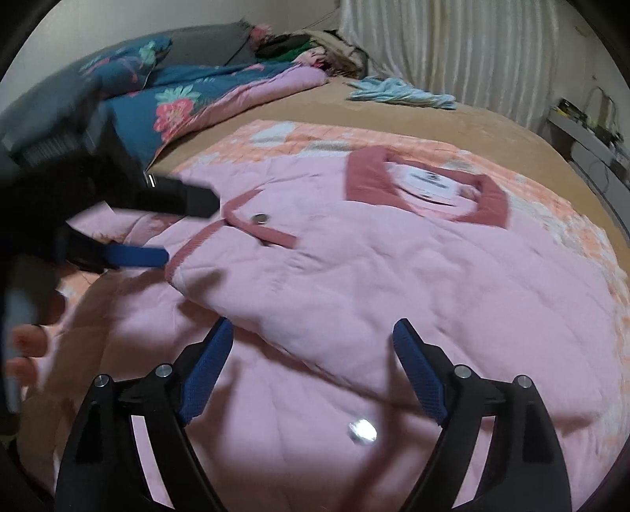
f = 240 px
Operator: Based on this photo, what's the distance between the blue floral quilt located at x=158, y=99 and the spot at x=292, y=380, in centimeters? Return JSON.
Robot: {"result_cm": 73.8}
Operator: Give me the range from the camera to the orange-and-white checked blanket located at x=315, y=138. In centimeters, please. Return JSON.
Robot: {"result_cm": 44.9}
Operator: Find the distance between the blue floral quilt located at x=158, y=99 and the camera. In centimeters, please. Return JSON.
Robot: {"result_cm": 45.6}
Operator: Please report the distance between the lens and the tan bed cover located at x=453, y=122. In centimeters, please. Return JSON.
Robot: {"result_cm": 61.5}
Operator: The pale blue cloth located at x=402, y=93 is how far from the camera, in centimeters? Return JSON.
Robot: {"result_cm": 73.8}
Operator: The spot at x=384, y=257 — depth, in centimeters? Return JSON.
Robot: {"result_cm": 16.4}
